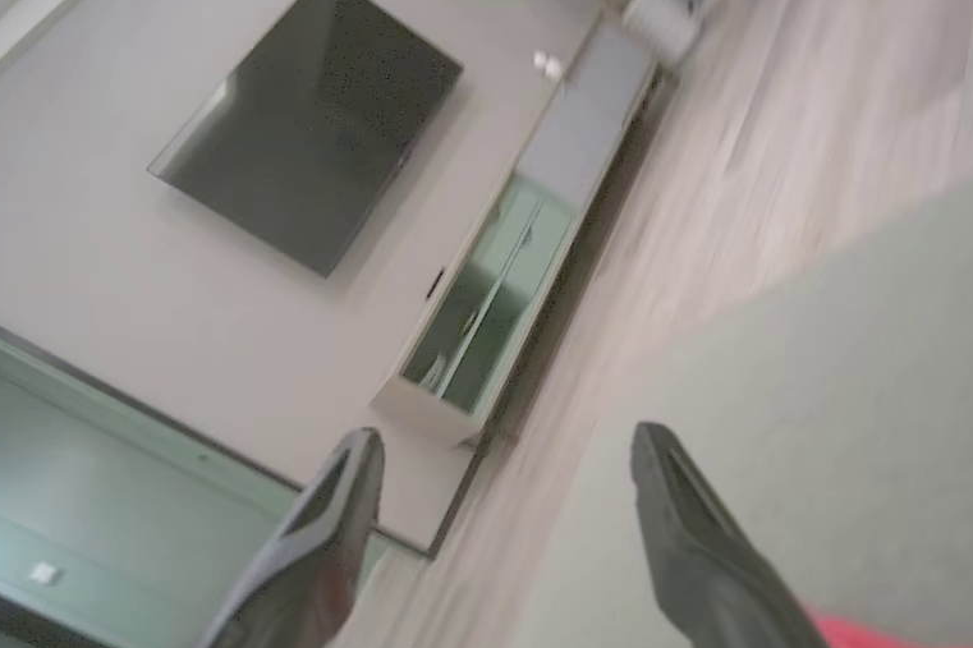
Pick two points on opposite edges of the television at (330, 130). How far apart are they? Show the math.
Physical size ≈ 73.0 cm
Endpoints: (236, 69), (395, 173)
Apparent size = √((395 - 236)² + (173 - 69)²) = 190 px
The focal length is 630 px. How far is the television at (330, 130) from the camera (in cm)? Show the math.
Depth = focal length × physical size / apparent size = 630 × 73.0 / 190 = 242.1 cm
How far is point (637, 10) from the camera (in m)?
3.076
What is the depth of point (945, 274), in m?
0.330
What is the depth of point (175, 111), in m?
2.403
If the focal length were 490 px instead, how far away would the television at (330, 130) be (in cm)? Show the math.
Depth = focal length × physical size / apparent size = 490 × 73.0 / 190 = 188.3 cm
